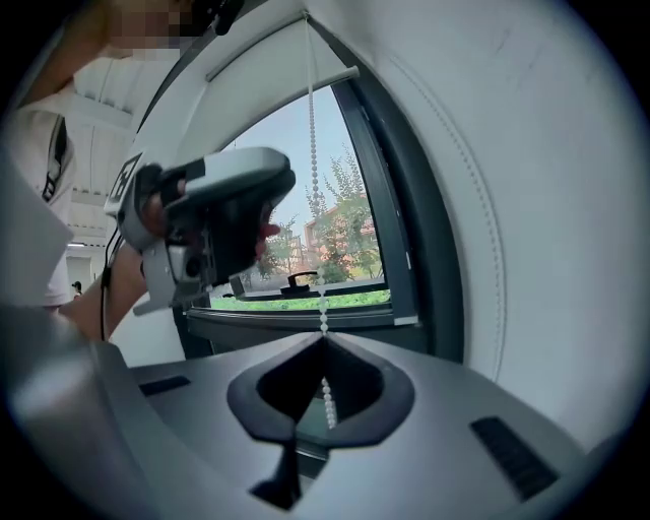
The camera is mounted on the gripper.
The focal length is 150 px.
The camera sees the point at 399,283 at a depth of 19.3 cm.
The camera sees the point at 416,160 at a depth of 15.3 cm.
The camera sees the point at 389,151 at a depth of 18.6 cm.
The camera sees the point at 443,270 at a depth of 14.3 cm.
